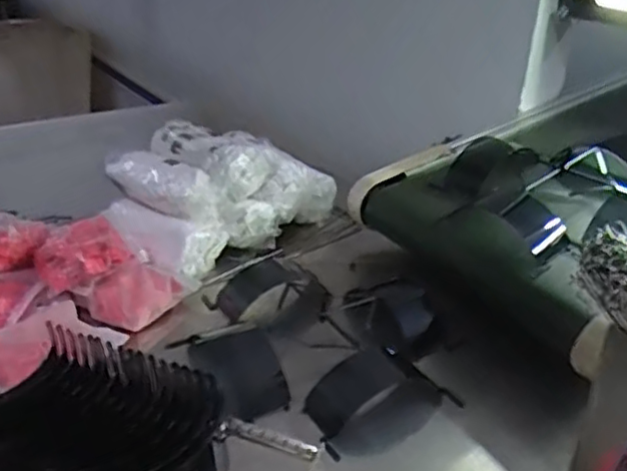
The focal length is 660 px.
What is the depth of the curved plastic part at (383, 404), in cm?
75.6
